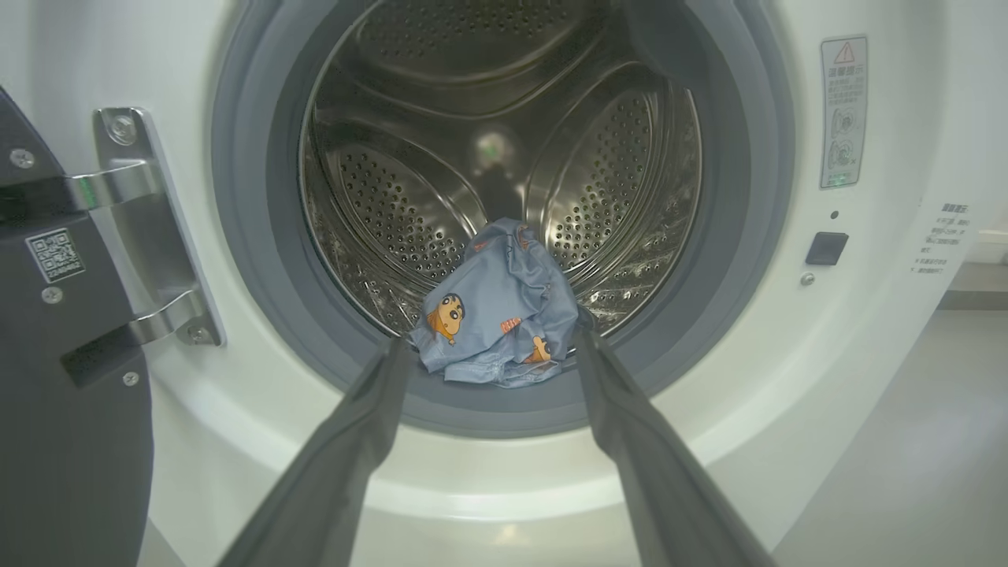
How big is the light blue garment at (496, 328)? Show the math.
Real span ≈ 14.9 cm
Edge pixels: (455, 381), (553, 259)
Apparent span = √((553 - 455)² + (381 - 259)²) = 156 px
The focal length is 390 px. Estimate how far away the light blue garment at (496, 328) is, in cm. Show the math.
Distance from the camera = focal length · real span / apparent span = 390 · 14.9 / 156 = 37.2 cm
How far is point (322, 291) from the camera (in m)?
0.303
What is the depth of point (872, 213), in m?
0.235
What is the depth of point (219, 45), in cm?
18.0
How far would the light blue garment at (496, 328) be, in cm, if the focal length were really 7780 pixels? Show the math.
Distance from the camera = focal length · real span / apparent span = 7780 · 14.9 / 156 = 743.1 cm
